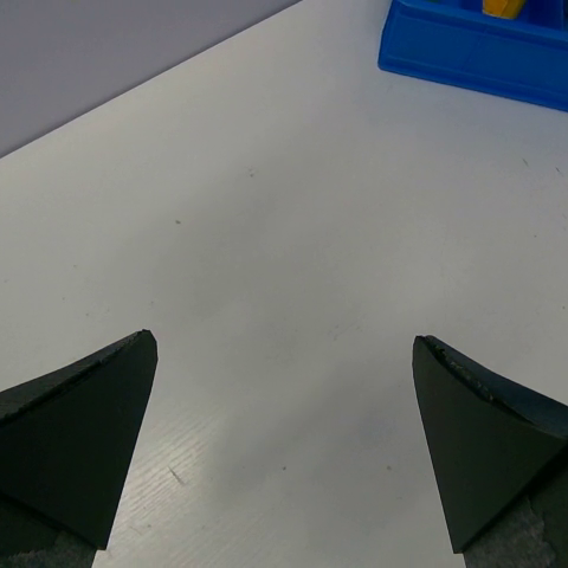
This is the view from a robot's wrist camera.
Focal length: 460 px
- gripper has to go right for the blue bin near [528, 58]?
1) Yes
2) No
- 1) Yes
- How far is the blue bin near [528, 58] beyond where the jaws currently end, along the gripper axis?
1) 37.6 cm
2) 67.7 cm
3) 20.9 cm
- 1) 37.6 cm
